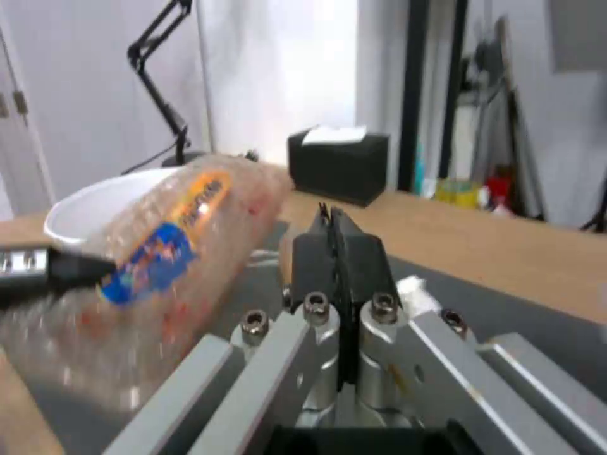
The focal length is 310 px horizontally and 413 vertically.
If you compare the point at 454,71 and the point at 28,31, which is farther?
the point at 454,71

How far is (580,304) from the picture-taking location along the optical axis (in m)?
0.381

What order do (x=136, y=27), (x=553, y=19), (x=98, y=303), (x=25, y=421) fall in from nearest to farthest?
(x=98, y=303)
(x=25, y=421)
(x=136, y=27)
(x=553, y=19)

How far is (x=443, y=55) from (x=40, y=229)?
4.198ft

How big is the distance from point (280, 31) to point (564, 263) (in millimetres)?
694

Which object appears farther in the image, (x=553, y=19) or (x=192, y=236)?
(x=553, y=19)

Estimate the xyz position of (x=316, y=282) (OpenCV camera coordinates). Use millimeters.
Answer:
(4, 14, 106)

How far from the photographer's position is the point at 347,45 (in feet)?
2.271

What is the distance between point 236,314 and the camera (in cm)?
37.4

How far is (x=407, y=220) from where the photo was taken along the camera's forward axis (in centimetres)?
57.6

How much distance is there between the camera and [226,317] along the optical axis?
371mm

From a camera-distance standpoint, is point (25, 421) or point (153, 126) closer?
point (25, 421)

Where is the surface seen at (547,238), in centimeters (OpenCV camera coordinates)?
(39.7, 1.5, 50.2)

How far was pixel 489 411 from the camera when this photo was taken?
0.061 m

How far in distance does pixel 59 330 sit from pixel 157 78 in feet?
3.383

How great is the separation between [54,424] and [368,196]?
553 mm

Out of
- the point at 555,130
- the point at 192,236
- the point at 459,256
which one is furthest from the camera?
the point at 555,130

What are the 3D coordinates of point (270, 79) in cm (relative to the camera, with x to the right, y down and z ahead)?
(-9.7, -30.3, 84.6)

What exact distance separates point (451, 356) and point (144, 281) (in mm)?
200

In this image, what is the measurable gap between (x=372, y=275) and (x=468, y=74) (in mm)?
1919

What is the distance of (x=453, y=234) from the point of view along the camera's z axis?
521 millimetres

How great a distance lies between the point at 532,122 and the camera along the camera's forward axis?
89.19 inches

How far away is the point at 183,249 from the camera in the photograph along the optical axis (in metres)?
0.226
